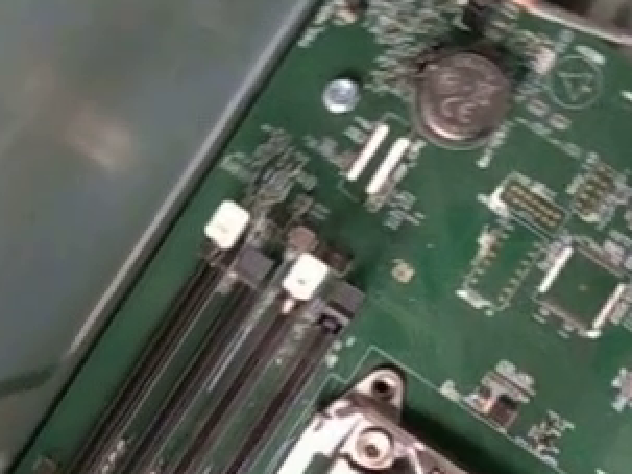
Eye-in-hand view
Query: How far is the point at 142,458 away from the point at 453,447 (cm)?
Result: 7.3 cm
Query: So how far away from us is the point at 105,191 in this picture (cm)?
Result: 15.1 cm
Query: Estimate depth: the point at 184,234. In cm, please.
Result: 19.8 cm
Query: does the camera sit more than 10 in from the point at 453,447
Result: no
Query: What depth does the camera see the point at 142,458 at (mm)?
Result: 191 mm
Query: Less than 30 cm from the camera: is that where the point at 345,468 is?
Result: yes
